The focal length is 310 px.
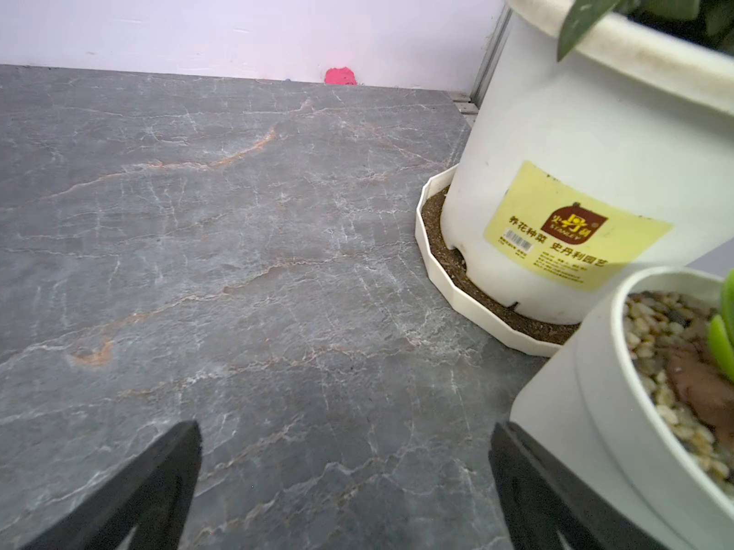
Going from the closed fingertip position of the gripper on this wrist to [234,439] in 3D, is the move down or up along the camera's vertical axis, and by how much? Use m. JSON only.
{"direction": "down", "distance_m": 0.023}

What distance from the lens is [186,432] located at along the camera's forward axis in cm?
8.9

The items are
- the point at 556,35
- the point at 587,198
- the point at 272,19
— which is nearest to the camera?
the point at 556,35

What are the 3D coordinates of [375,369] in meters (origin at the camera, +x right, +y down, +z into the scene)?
(0.004, 0.049, 0.173)

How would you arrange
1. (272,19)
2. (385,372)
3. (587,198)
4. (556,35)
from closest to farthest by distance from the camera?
1. (556,35)
2. (587,198)
3. (385,372)
4. (272,19)

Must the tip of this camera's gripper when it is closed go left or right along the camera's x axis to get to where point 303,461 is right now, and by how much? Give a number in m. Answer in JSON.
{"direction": "left", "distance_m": 0.022}

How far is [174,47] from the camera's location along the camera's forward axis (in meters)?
0.302

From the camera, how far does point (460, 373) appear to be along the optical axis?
0.597 feet

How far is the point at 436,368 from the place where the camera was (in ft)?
0.592

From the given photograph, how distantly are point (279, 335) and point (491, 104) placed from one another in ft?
0.543

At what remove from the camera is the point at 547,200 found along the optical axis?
0.507ft

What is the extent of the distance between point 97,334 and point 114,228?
75mm

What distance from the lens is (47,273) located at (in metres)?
0.166

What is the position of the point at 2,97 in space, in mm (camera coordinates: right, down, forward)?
(-327, -148, 247)

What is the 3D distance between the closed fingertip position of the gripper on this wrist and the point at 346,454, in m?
0.059

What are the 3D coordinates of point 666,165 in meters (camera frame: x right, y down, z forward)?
(0.110, -0.038, 0.123)

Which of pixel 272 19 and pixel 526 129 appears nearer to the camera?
pixel 526 129

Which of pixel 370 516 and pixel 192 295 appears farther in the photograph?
pixel 192 295

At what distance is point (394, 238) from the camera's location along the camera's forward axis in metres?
0.234

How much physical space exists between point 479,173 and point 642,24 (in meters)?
0.080

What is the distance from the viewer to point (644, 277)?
0.432ft

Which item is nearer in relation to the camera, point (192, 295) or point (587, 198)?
point (587, 198)

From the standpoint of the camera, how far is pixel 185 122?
0.271 m

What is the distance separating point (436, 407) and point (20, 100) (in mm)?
415

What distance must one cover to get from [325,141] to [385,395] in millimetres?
223

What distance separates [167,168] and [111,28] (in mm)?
183

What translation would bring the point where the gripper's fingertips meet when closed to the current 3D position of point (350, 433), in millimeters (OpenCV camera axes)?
(-1, 24, 56)
